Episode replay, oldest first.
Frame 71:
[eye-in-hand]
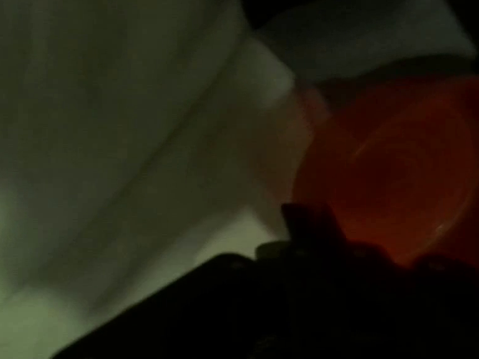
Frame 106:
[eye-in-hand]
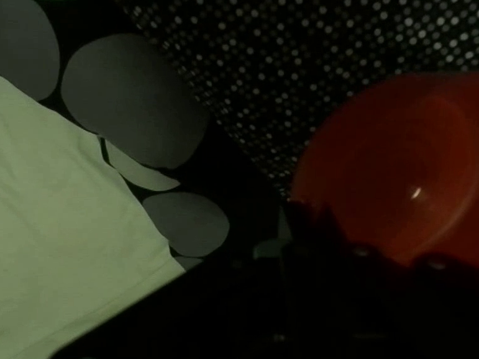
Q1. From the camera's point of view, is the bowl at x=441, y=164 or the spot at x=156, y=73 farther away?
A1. The spot at x=156, y=73

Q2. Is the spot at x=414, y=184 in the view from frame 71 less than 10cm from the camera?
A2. No

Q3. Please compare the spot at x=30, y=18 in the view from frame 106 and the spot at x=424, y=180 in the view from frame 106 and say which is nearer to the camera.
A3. The spot at x=424, y=180 in the view from frame 106

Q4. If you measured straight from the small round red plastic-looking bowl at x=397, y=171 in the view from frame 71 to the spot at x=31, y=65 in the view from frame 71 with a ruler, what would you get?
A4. 15.7cm

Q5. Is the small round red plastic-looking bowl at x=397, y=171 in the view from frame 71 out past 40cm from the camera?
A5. No

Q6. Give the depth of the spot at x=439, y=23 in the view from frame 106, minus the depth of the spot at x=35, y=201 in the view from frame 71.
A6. 7.3cm

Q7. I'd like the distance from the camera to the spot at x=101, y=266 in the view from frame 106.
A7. 56.2cm

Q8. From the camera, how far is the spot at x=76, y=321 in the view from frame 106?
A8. 58.9cm

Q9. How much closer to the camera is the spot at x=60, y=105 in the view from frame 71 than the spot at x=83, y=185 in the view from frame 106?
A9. 32.7cm

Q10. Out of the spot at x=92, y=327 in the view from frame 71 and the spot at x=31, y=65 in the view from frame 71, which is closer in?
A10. The spot at x=31, y=65 in the view from frame 71

